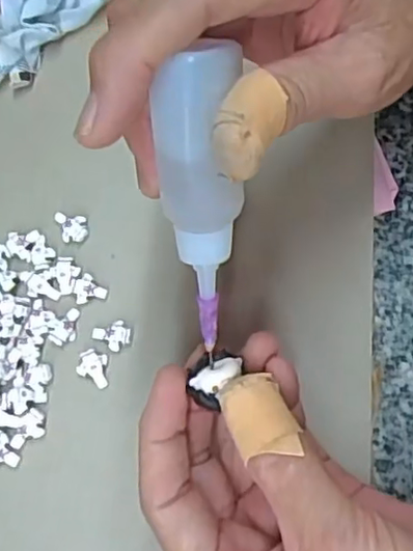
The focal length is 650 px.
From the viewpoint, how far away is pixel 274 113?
0.542 feet

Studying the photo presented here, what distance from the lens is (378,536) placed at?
0.613 ft

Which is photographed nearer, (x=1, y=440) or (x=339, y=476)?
(x=339, y=476)

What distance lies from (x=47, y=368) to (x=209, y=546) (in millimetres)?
111

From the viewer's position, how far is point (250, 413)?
20.4 centimetres

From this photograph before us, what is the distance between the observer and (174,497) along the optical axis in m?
0.215

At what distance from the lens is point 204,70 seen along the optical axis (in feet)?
0.520

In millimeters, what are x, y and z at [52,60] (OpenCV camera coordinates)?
(-78, -109, 325)

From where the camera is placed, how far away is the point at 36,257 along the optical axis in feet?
0.978

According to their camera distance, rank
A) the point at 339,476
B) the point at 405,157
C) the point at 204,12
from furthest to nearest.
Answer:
1. the point at 405,157
2. the point at 339,476
3. the point at 204,12

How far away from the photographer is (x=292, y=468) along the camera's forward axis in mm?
194

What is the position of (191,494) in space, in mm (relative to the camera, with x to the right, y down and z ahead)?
(-4, 71, 220)

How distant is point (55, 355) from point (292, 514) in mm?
134

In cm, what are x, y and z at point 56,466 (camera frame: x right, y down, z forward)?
(-6.0, 7.7, 27.8)

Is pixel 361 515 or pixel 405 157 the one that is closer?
pixel 361 515

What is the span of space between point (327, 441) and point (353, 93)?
157mm

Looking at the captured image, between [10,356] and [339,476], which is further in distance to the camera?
[10,356]

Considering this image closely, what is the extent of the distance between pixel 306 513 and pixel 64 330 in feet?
0.461

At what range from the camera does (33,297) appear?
0.965ft

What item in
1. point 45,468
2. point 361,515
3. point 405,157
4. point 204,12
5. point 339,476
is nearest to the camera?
point 204,12

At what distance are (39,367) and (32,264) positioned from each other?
0.047 m

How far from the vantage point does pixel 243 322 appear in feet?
0.931

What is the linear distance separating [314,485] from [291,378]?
4.2cm
